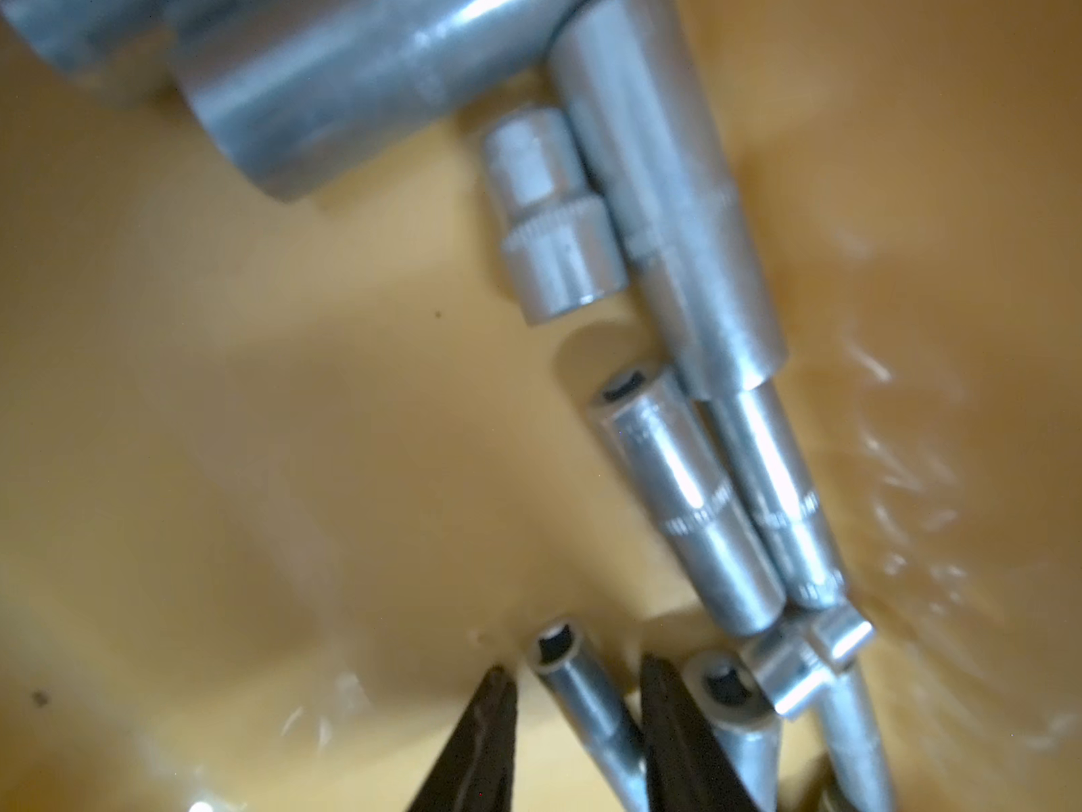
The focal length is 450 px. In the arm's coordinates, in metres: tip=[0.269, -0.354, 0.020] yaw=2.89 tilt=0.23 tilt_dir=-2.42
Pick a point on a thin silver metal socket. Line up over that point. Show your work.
Thin silver metal socket: at (579, 695)
Going straight down, the gripper lands at: (586, 667)
Gap right in the image ≈ -0.003 m
Gap up in the image ≈ 0.003 m
Image right, in the arm's axes = (cos(yaw), sin(yaw)) = (cos(2.89), sin(2.89)) = (-0.969, 0.249)
Image up, in the arm's axes = (-sin(yaw), cos(yaw)) = (-0.249, -0.969)
Move = gap right * image right + gap up * image up = -0.003 * (-0.969, 0.249) + 0.003 * (-0.249, -0.969) = (0.002, -0.004) m
Goal = tip + move = (0.269, -0.354) + (0.002, -0.004) = (0.271, -0.358) m
Length of the move = sqrt(0.002^2 + (-0.004)^2) = 0.004 m
Lined up already (within 0.02 m)? 0.004 < 0.02, so yes
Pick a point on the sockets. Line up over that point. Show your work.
Sockets: at (688, 507)
Going straight down, the gripper lands at: (586, 667)
Gap right in the image ≈ 0.016 m
Gap up in the image ≈ 0.038 m
Image right, in the arm's axes = (cos(yaw), sin(yaw)) = (cos(2.89), sin(2.89)) = (-0.969, 0.249)
Image up, in the arm's axes = (-sin(yaw), cos(yaw)) = (-0.249, -0.969)
Move = gap right * image right + gap up * image up = 0.016 * (-0.969, 0.249) + 0.038 * (-0.249, -0.969) = (-0.025, -0.033) m
Goal = tip + move = (0.269, -0.354) + (-0.025, -0.033) = (0.244, -0.387) m
Length of the move = sqrt((-0.025)^2 + (-0.033)^2) = 0.041 m
Lined up already (within 0.02 m)? 0.041 >= 0.02, so no
